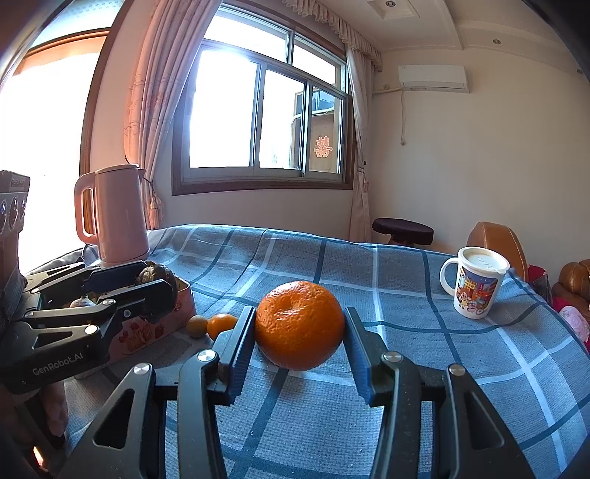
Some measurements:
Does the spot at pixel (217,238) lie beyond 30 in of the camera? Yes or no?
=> no
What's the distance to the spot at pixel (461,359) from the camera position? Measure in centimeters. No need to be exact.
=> Close to 20 cm.
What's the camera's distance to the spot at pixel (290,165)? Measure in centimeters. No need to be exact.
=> Maybe 183 cm.
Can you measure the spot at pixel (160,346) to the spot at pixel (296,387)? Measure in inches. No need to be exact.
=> It comes to 6 in.
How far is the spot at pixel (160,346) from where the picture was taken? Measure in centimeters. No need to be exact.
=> Estimated at 21 cm.
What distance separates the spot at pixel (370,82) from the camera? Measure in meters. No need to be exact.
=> 1.96 m.
